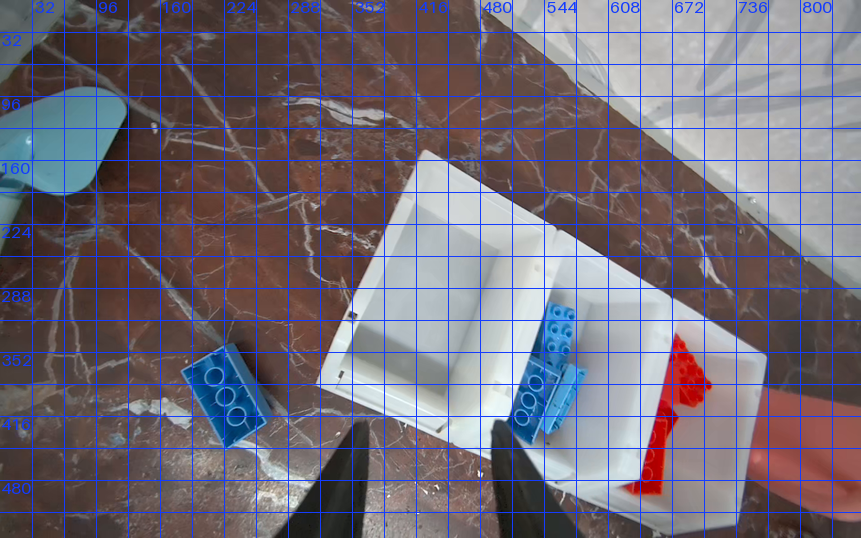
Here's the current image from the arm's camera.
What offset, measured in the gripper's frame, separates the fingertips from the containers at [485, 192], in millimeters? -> Right by 46 millimeters, up by 34 millimeters, forward by 166 millimeters
